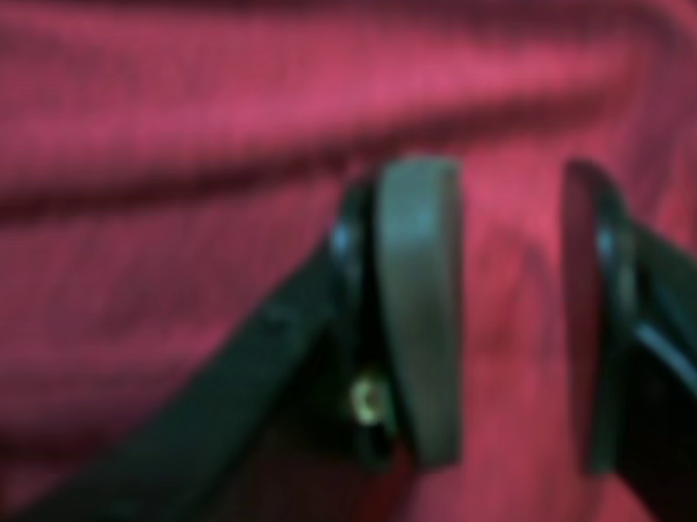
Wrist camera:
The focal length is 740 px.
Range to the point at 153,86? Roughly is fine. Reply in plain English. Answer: The depth is 16cm.
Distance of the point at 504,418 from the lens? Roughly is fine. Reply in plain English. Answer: 13cm or so.
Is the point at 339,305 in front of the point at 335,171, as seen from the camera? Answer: Yep
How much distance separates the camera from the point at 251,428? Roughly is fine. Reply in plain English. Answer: The depth is 7cm.
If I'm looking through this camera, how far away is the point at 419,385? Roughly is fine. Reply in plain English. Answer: Looks like 9cm.
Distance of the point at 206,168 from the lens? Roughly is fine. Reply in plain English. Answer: Roughly 15cm from the viewpoint.
